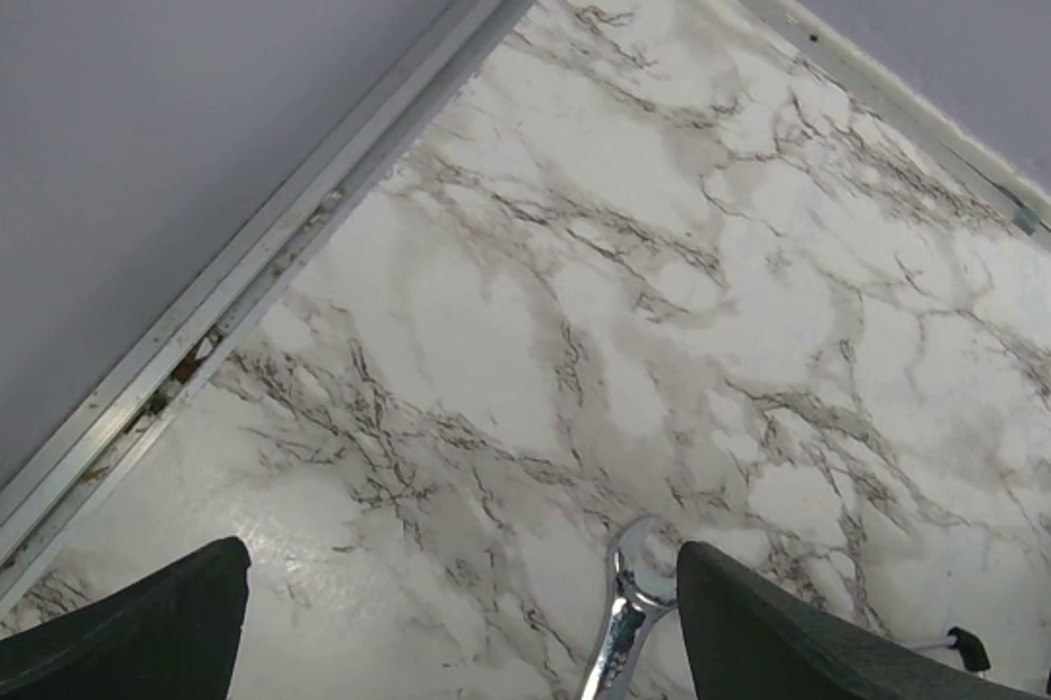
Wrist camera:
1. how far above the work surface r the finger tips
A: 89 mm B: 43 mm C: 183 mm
C
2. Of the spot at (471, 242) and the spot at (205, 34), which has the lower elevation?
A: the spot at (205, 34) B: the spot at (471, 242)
B
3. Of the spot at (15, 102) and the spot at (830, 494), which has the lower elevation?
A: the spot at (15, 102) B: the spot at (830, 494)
B
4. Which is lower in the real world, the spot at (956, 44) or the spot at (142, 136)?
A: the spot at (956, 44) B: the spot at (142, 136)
A
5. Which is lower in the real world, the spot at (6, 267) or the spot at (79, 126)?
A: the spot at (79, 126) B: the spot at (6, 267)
B
